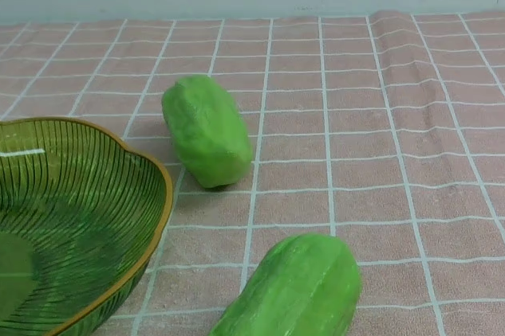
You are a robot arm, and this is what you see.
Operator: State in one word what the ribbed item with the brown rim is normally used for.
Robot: Serving
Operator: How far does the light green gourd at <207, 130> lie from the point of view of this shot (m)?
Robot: It's roughly 0.433m from the lens.
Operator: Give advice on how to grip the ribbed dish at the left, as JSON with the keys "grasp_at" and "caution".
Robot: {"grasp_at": "the brown rim", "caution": "hold it gently and keep it level, as it may be breakable"}
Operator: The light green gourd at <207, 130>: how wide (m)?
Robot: My estimate is 0.047m.
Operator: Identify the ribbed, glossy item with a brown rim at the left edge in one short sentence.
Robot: It is a green dish, like a bowl or plate.
